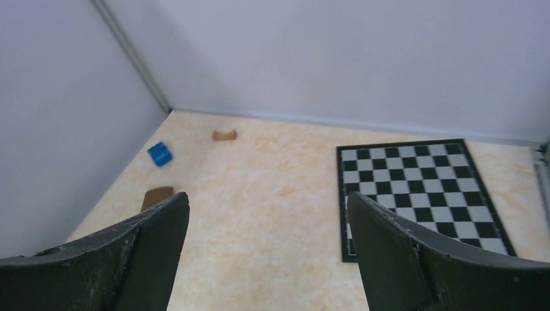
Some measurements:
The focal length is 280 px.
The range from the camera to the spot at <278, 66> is 78.8 centimeters.
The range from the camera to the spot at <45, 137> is 74.5 centimeters.
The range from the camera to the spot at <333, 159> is 76.5 centimeters.
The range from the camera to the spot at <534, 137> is 67.8 centimeters.
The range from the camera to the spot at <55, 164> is 77.7 centimeters.
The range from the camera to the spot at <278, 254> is 62.5 centimeters.
